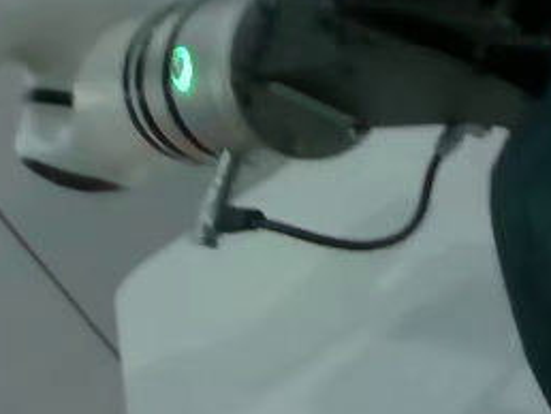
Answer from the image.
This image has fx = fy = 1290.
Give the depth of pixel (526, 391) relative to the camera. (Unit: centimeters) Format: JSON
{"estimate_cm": 48.1}
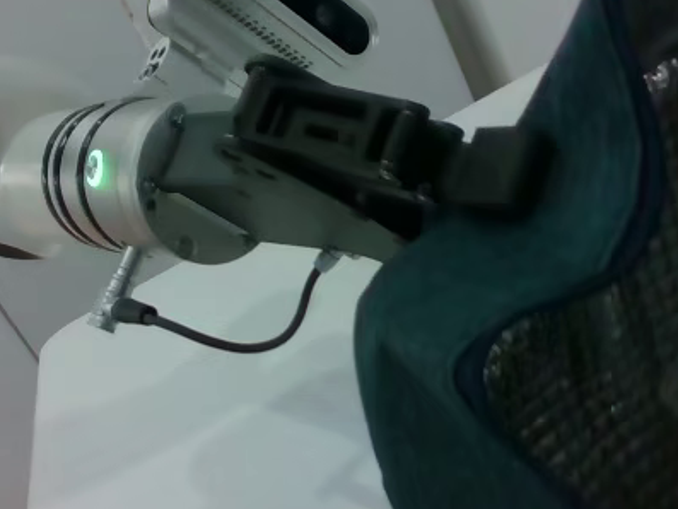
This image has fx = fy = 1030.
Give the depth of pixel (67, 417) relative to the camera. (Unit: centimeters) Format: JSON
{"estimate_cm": 60.7}
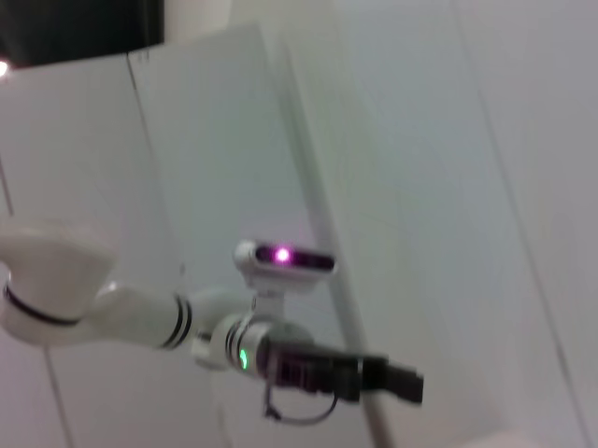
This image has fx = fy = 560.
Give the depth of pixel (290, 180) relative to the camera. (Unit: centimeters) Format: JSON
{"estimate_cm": 144.8}
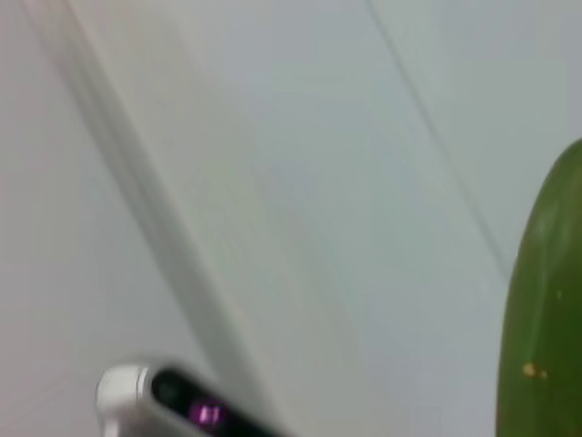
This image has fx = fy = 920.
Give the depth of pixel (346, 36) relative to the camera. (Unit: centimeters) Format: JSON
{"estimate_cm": 74.7}
